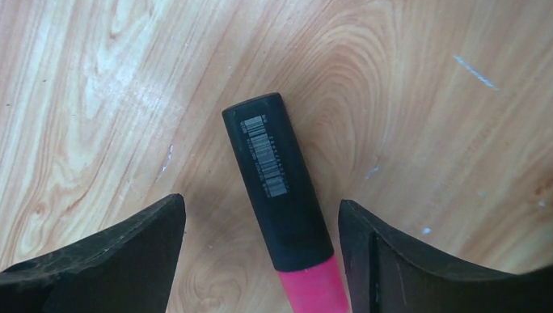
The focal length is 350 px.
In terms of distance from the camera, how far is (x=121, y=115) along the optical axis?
143 millimetres

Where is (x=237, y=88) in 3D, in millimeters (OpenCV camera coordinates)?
(-16, -27, 139)

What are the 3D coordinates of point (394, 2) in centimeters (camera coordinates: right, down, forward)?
(4.3, -5.7, 12.9)

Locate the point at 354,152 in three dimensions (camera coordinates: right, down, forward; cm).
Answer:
(3.3, -0.2, 14.7)

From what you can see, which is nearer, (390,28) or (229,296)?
(390,28)

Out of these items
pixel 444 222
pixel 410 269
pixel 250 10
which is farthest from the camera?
pixel 444 222

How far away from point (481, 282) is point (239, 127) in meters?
0.10

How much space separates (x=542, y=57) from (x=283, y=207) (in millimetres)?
116

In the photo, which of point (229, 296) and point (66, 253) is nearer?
point (66, 253)

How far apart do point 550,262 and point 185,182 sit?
17.5cm

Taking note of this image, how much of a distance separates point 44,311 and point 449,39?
0.15 m

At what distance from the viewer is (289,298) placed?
156 mm

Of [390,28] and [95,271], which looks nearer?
[95,271]

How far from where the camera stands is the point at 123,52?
0.14 m

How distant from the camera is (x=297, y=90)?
0.457 feet

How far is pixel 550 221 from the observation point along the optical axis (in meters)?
0.16

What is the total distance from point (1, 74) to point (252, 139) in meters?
0.11

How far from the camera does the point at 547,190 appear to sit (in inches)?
5.96

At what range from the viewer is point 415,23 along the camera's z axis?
131mm

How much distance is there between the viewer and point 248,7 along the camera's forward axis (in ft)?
0.43

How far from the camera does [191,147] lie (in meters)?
0.15

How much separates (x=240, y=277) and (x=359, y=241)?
0.08 meters

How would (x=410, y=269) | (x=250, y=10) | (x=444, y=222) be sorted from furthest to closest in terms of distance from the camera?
(x=444, y=222), (x=250, y=10), (x=410, y=269)
